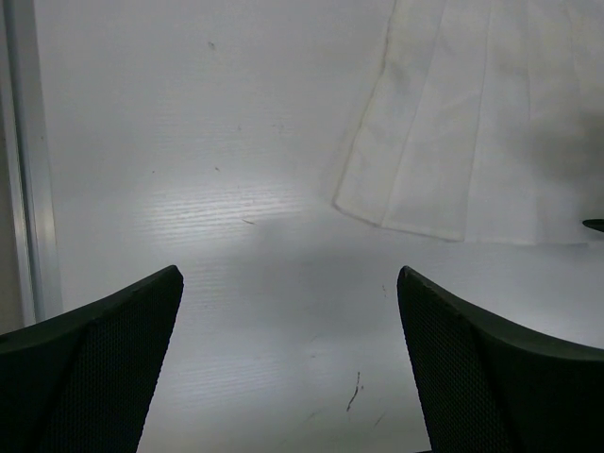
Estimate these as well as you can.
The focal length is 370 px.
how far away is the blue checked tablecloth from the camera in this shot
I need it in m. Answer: No blue checked tablecloth in view, so I can't say.
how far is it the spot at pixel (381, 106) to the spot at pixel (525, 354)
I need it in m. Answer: It's about 0.335 metres.
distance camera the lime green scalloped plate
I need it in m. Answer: This photo doesn't show any lime green scalloped plate.
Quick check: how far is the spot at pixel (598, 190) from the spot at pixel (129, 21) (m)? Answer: It's about 0.495 metres.
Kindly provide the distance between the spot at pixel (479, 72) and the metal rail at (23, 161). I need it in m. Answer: The distance is about 0.449 metres.
